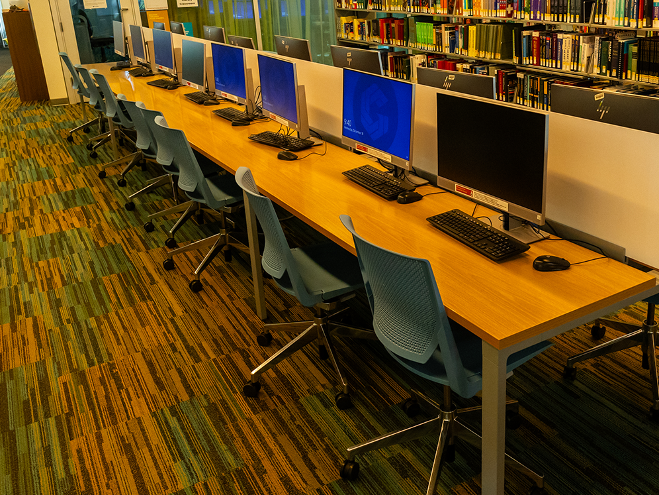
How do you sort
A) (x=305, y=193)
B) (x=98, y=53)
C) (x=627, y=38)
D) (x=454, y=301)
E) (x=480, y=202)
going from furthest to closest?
(x=98, y=53) > (x=627, y=38) > (x=305, y=193) > (x=480, y=202) > (x=454, y=301)

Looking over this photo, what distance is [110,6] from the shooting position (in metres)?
8.87

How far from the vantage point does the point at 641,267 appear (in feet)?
6.58

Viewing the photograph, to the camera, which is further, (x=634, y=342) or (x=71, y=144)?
(x=71, y=144)

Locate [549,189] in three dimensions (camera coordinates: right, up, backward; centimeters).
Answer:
(76, 20, -222)

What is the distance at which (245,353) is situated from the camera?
3.13m

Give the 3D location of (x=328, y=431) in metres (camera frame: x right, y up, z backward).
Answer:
(0.00, -0.70, -2.55)

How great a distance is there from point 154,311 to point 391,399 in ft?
4.92

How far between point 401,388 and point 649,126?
4.62 feet

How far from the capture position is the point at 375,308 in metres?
2.15

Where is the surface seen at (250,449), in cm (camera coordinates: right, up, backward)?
(-29, -75, -250)

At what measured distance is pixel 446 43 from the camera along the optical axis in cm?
630

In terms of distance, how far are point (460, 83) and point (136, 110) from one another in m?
2.39

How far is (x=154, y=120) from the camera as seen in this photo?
365 cm

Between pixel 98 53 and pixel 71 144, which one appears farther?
pixel 98 53

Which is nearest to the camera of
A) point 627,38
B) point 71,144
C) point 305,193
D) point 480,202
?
point 480,202

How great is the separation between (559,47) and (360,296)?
275 centimetres

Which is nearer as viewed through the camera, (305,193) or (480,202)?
(480,202)

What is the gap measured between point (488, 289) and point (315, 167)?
1.59m

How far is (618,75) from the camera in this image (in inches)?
180

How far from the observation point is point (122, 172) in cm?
574

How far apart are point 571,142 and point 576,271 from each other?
412 millimetres

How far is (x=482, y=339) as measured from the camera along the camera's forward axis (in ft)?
5.89
